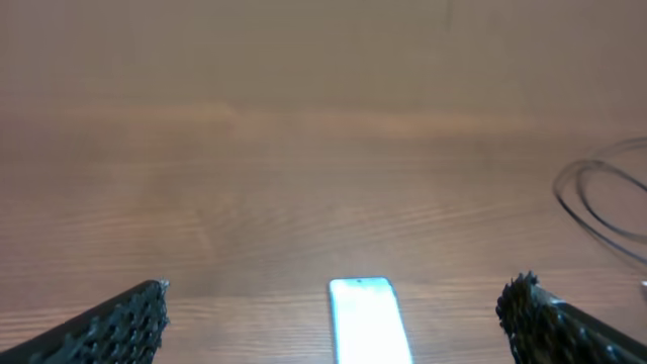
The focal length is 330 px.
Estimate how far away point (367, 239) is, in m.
0.446
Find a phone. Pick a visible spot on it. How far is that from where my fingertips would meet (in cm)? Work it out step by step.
Where the fingertips would meet: at (321, 299), depth: about 9.5 cm
Phone: at (371, 342), depth: about 35.3 cm
Ahead = object depth - fingertip depth = 35.3 - 9.5 = 25.8 cm
Right of the fingertips: about 5.2 cm
Down from the fingertips: about 13.8 cm
Total distance = sqrt(ahead^2 + right^2 + down^2) = sqrt(25.8^2 + 5.2^2 + 13.8^2) = 29.7 cm
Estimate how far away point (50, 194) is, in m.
0.436
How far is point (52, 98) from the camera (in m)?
0.560
